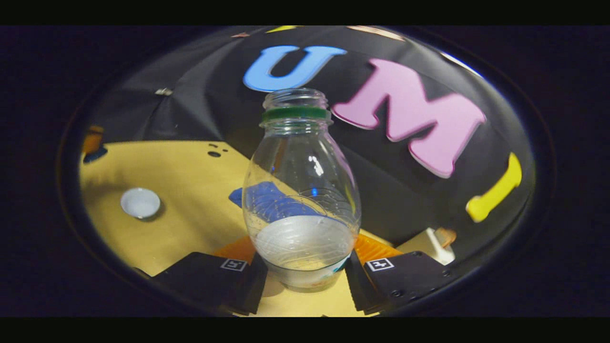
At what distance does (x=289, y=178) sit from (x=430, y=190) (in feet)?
1.412

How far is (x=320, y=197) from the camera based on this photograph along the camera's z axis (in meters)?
0.073

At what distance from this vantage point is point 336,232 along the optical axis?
7.6cm

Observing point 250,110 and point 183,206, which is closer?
point 183,206

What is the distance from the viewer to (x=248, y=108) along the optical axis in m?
0.445

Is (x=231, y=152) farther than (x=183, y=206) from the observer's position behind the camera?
Yes

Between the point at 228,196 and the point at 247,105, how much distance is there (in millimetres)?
349

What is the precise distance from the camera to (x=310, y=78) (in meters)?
0.333

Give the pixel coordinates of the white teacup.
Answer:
(139, 203)

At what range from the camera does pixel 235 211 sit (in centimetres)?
30.3

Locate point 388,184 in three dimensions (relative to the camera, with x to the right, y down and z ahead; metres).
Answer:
(0.223, 0.027, 0.365)

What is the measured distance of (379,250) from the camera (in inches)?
3.40

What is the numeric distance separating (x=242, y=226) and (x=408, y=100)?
19.85 inches

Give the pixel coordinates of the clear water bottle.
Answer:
[302,205]

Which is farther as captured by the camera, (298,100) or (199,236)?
(199,236)

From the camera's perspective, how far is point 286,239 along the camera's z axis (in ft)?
0.241

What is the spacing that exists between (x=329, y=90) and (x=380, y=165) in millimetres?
256

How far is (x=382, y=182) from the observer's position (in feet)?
1.216

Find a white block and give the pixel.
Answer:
[431, 243]

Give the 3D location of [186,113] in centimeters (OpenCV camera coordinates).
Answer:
(-55.0, -32.5, 47.4)
